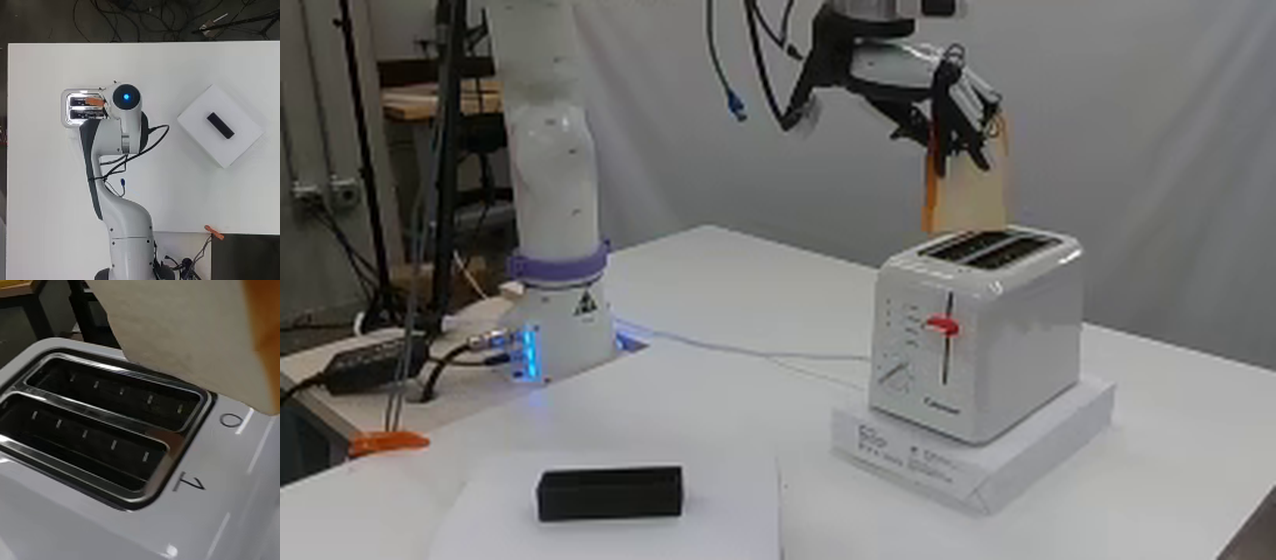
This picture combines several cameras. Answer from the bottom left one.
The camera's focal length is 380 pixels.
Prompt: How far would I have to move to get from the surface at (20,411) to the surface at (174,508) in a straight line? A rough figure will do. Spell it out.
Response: sixteen centimetres

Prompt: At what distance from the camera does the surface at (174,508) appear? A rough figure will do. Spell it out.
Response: nineteen centimetres

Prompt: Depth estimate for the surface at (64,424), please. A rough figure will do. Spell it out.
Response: twenty-eight centimetres

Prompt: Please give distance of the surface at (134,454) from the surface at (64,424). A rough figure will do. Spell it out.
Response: six centimetres

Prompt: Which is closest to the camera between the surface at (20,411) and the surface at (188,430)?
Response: the surface at (188,430)

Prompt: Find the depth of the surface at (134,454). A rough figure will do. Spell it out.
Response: twenty-five centimetres

